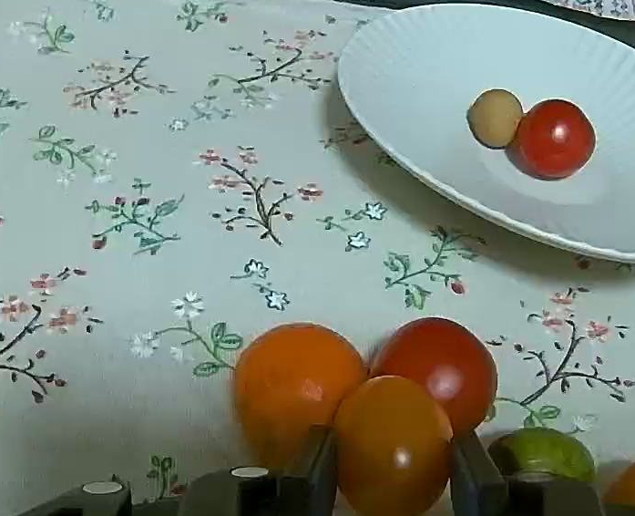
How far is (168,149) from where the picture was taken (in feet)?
0.97

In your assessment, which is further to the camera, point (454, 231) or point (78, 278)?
point (454, 231)

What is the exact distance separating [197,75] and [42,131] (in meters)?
0.09

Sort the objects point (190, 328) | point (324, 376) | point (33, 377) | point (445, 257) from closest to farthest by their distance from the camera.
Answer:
point (324, 376) → point (33, 377) → point (190, 328) → point (445, 257)

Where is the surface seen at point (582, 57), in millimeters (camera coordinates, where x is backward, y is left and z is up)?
(-363, -152, 119)

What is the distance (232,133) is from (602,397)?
7.78 inches

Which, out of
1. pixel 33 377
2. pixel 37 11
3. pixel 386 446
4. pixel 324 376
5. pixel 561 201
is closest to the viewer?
pixel 386 446

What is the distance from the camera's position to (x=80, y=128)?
0.30 meters

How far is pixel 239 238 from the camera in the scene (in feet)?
0.86

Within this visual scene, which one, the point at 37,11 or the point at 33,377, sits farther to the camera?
the point at 37,11

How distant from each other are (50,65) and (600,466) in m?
0.32

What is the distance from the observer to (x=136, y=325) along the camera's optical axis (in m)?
0.23

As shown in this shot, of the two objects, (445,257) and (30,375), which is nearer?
(30,375)

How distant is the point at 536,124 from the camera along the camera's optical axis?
302 mm

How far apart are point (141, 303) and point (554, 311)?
156mm

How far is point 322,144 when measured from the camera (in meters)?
0.31

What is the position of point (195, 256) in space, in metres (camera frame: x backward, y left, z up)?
(-0.253, 0.046, 0.001)

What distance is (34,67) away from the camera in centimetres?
32.6

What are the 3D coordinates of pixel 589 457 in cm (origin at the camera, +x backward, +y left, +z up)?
(-19.0, -8.2, -6.1)

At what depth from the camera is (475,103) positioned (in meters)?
0.33

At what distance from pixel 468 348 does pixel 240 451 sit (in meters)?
0.08

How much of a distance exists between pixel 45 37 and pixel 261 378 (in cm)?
25.4

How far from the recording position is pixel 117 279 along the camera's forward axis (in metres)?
0.24
